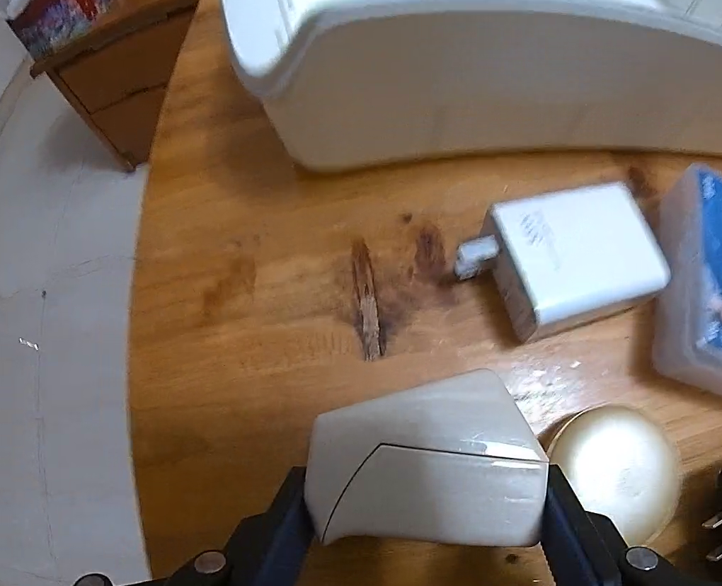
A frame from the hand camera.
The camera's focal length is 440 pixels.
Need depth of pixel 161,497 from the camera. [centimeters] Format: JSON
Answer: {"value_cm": 13.7}
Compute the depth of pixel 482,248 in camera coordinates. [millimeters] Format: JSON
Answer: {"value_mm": 137}
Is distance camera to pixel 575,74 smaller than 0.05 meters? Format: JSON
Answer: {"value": false}
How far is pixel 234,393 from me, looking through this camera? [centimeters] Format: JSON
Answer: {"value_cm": 14.8}
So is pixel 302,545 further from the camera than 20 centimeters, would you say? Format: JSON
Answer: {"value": false}
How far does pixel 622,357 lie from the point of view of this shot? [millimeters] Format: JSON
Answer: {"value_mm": 138}
